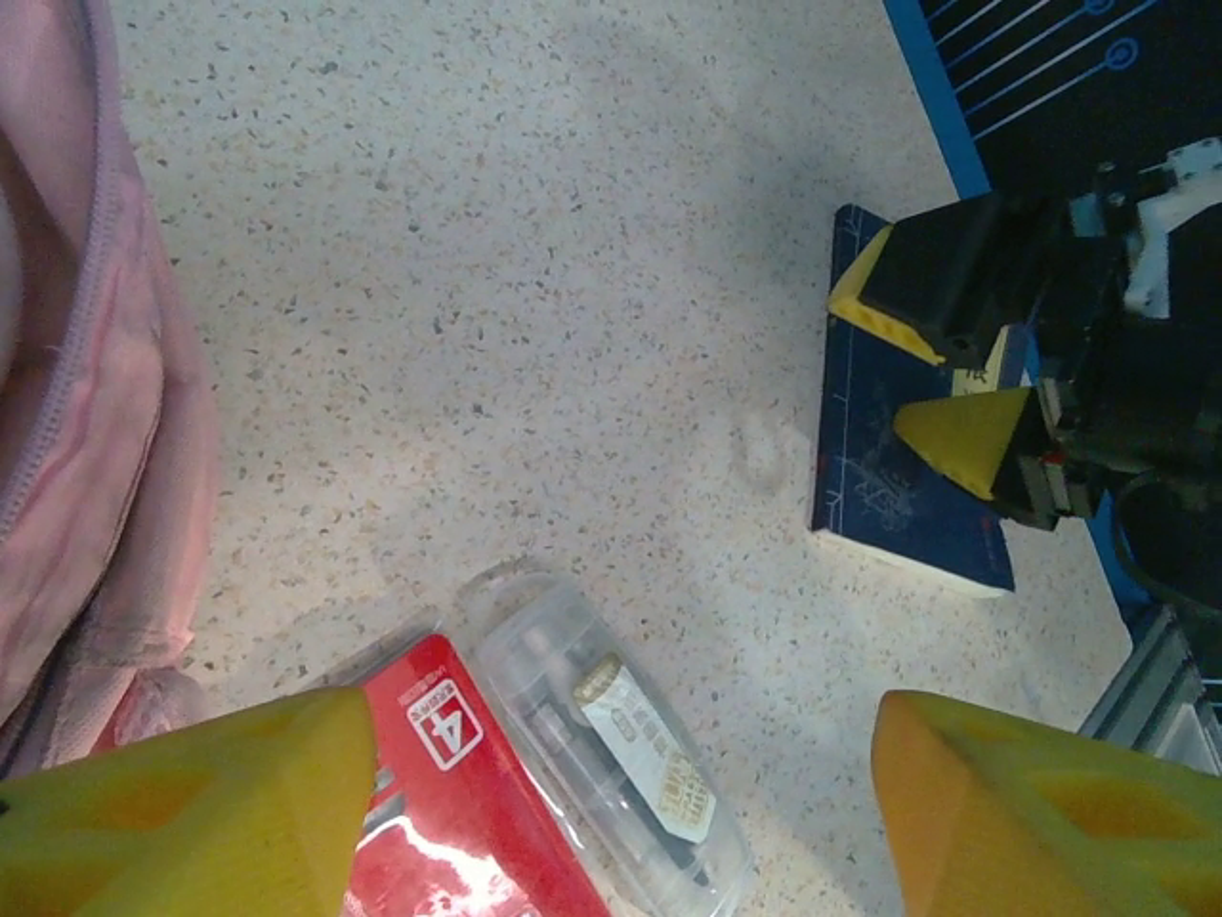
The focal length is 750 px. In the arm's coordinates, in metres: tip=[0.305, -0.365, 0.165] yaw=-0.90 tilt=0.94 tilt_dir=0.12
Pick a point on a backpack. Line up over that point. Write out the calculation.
Backpack: pixel (107, 415)
Going straight down, the gripper lands at: (315, 698)
Gap right in the picture ≈ -0.061 m
Gap up in the picture ≈ 0.052 m
Picture right, in the arm's axes = (cos(yaw), sin(yaw)) = (cos(-0.90), sin(-0.90)) = (0.622, -0.783)
Picture up, in the arm's axes = (-sin(yaw), cos(yaw)) = (0.783, 0.622)
Move = gap right × picture right + gap up × picture up = -0.061 × (0.622, -0.783) + 0.052 × (0.783, 0.622) = (0.003, 0.080) m
New position = tip + move = (0.305, -0.365) + (0.003, 0.080) = (0.308, -0.285) m
Length of the move = √(0.003² + 0.080²) = 0.080 m
Lined up to begin with (within 0.02 m)? 0.080 ≥ 0.02, so no
